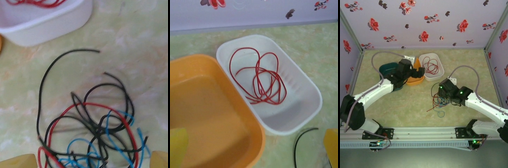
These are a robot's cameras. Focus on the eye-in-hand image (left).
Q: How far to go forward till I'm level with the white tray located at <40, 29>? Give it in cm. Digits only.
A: 15.9
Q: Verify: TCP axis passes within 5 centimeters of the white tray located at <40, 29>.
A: no
